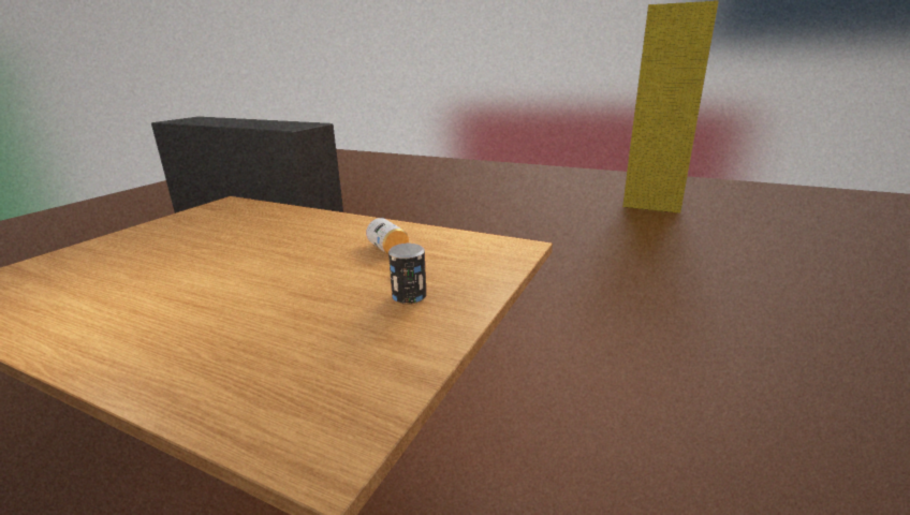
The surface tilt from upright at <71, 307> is 90 degrees.
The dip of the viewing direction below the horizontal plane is 23 degrees.
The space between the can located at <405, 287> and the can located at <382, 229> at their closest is 18 cm.
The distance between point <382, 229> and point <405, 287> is 29 cm.
